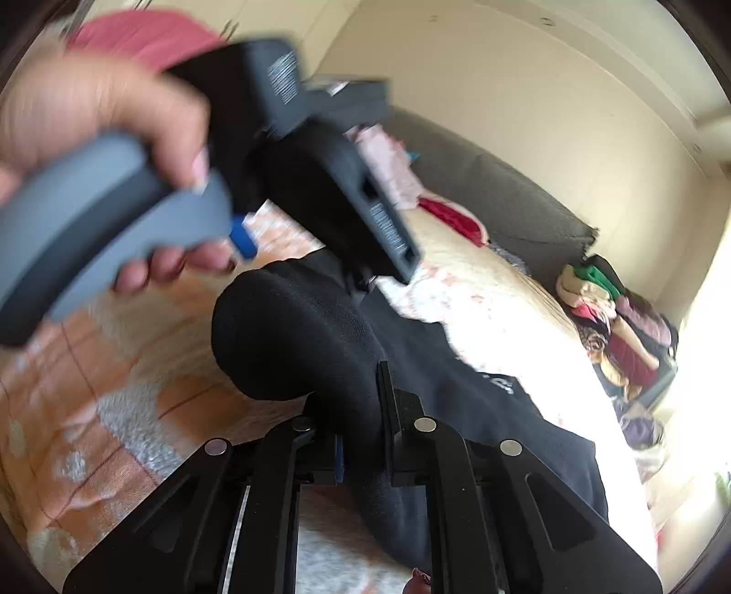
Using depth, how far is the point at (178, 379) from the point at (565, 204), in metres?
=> 2.46 m or so.
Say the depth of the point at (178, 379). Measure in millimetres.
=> The depth is 143 mm.
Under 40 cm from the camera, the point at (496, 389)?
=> Yes.
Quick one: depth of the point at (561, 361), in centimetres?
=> Close to 56 cm.
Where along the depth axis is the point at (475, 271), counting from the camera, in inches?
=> Roughly 34 in.
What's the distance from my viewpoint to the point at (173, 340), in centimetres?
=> 16 cm, roughly.
